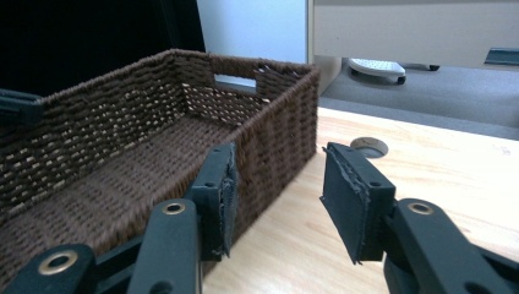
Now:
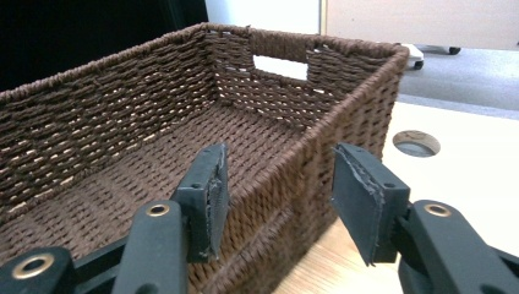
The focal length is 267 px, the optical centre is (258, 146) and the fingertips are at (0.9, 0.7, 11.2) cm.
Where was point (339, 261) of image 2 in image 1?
[300, 236]
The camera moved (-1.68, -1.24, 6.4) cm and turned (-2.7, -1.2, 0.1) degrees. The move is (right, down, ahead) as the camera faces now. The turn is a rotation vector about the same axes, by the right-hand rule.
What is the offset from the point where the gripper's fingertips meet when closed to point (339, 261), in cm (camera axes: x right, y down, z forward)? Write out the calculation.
Match in image 1: (300, 236)
Lens distortion: small
Without the rotation = (300, 236) rotated by (2.7, 1.2, -0.1) degrees = (305, 222)
Parallax in y = 222 - 261 = -39 px
Pixels from centre = 222 - 146 = 76 px
Depth = (focal length × move down - pixels from centre × move ahead) / parallax = (267 × (-1.24) - 76 × 6.4) / (-39) = (-331.08 - 486.4) / (-39) = -817.48 / (-39) = 21.0 cm
Right of the camera = (x - centre x) × depth / focal length = (339 - 258) × 21.0 / 267 = 6.4 cm
Down from the camera = (y - centre y) × depth / focal length = (261 - 146) × 21.0 / 267 = 9.0 cm
From the fingertips = (right, down, depth) - fingertips = (6.4, 9.0, 21.0) - (0.9, 0.7, 11.2) = (5.5, 8.3, 9.8) cm
Is that point where the fingertips would close? no
